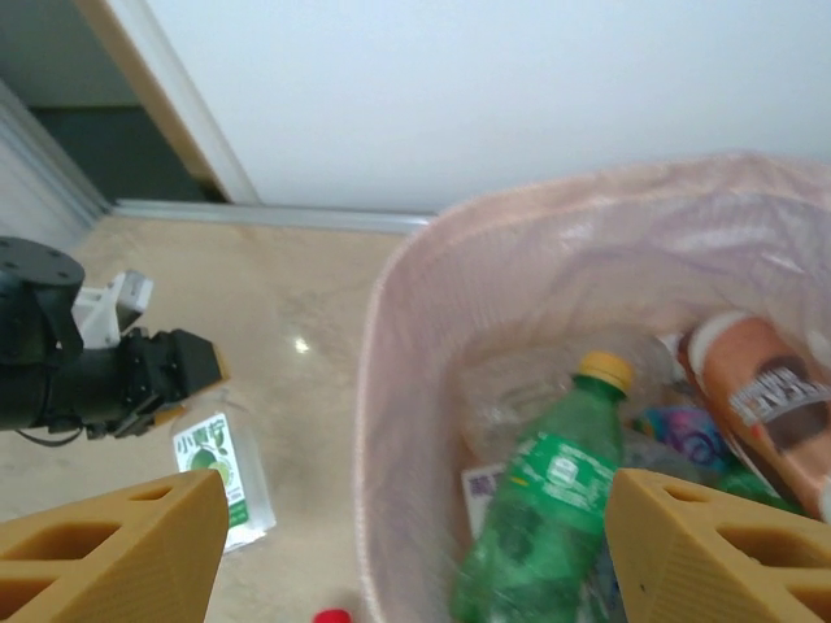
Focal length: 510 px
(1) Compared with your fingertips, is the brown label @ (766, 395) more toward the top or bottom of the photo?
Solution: Top.
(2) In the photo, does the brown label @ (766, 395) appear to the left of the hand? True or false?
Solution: False.
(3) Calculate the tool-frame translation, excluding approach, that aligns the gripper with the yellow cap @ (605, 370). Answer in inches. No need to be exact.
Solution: Right 4 inches; down 3 inches.
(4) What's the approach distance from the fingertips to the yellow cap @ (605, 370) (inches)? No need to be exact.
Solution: 7 inches.
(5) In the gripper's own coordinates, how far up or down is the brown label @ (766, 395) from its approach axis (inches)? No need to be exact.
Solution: Down 3 inches.
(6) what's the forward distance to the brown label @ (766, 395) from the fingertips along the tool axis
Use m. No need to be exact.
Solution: 0.14 metres.
